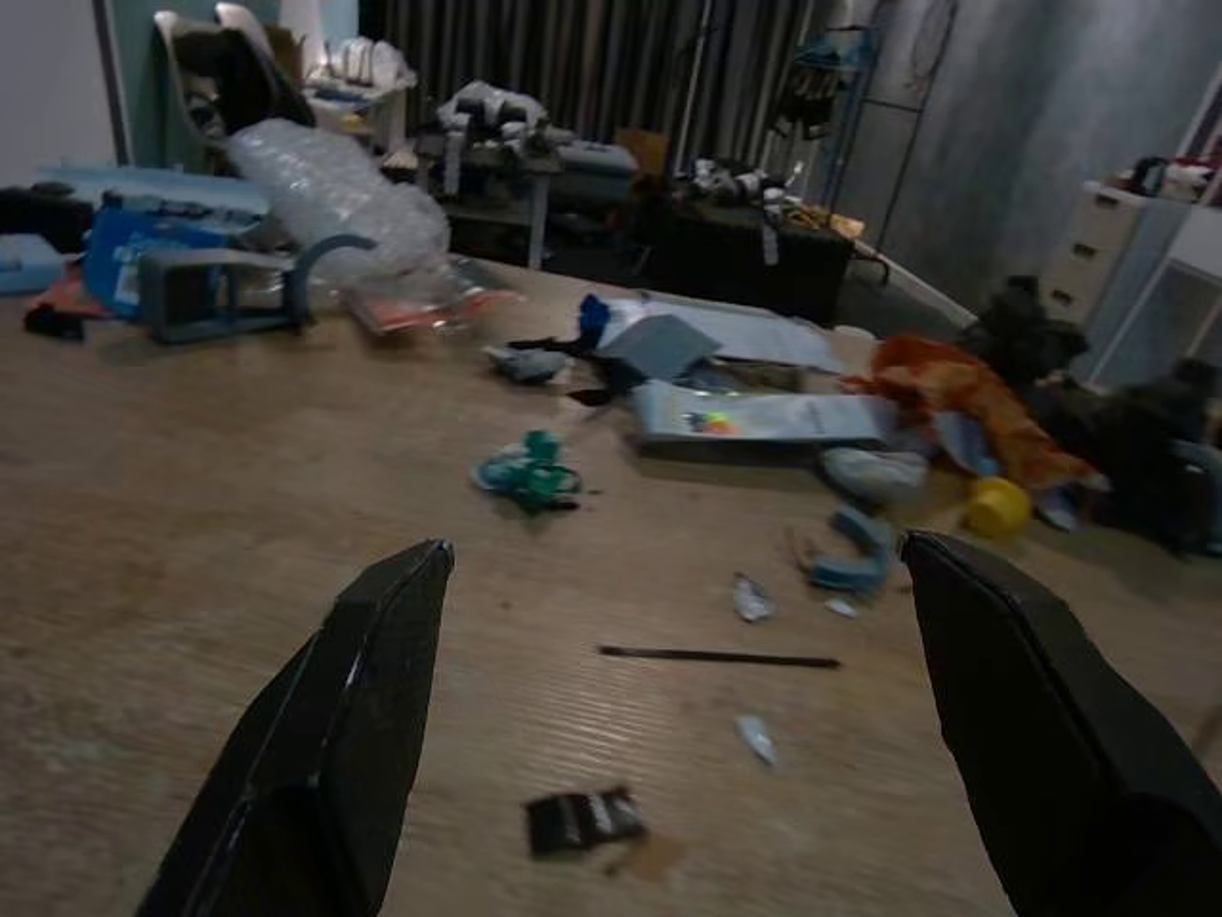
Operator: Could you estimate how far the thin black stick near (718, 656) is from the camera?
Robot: 12.1 in
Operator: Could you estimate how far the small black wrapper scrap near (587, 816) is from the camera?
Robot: 9.3 in
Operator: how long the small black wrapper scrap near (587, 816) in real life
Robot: 1.4 in
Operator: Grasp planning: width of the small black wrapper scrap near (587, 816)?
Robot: 0.7 in
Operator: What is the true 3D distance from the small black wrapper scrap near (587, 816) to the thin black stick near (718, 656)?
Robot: 3.6 in
